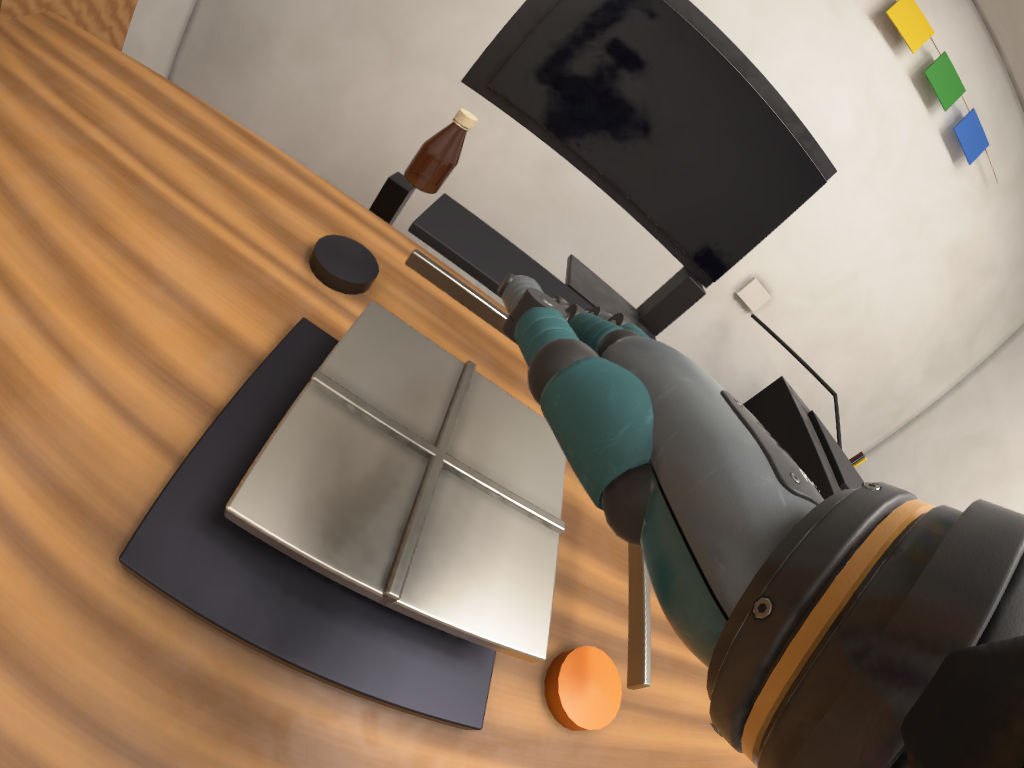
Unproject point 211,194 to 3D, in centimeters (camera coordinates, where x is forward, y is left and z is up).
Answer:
(33.8, 28.8, 18.2)

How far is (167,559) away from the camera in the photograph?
6.46 inches

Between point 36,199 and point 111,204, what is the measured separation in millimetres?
76

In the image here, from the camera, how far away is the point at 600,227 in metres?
1.557

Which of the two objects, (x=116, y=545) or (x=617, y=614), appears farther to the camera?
(x=617, y=614)

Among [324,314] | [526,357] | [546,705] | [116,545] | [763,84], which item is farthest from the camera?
[763,84]

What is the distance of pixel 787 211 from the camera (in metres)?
0.638

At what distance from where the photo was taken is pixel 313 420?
21.5cm

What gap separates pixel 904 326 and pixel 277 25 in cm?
294.8

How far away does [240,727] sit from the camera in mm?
148

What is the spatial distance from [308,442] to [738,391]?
2.057 meters

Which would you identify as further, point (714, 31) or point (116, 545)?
point (714, 31)

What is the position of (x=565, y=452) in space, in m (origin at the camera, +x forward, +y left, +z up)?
(0.113, -0.014, -0.017)

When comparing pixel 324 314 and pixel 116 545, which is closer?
pixel 116 545

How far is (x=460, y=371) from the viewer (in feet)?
1.025

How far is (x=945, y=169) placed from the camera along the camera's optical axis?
1.059 metres

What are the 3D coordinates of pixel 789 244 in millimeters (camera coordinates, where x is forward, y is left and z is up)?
(1449, -1068, 537)

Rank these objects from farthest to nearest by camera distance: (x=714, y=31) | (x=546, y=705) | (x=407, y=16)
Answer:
(x=407, y=16), (x=714, y=31), (x=546, y=705)

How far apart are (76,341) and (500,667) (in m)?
0.357

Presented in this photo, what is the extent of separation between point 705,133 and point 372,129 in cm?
128.4

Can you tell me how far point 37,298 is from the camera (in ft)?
0.585

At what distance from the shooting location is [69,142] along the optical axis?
23.8cm

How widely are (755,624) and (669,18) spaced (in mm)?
750
